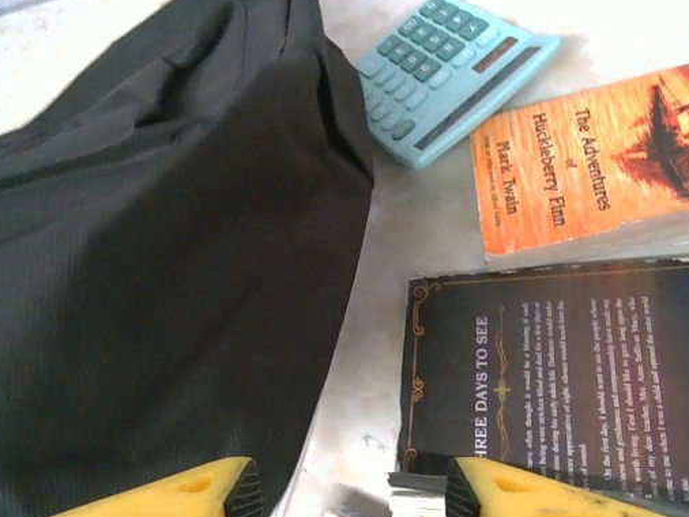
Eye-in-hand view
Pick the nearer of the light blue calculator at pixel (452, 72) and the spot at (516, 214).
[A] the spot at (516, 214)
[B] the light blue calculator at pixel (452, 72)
A
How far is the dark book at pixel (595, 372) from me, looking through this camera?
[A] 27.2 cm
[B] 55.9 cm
A
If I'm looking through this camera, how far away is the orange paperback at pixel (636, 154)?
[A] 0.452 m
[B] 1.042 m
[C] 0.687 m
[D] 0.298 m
D
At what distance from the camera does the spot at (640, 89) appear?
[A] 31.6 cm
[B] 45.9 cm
A
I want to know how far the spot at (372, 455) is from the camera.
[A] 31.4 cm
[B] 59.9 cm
A
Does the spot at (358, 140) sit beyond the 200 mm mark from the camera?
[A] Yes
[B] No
A
